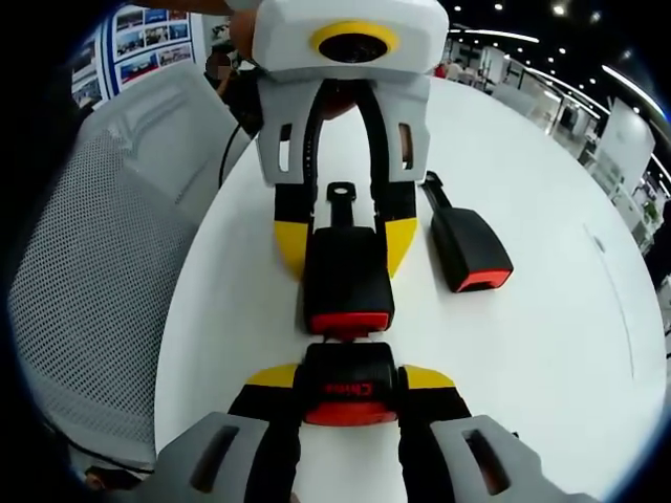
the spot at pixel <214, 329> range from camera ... 5.5 inches
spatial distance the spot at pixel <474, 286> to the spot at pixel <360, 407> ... 4.8 inches
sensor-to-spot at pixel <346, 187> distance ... 8.6 inches
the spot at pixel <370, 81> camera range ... 3.6 inches
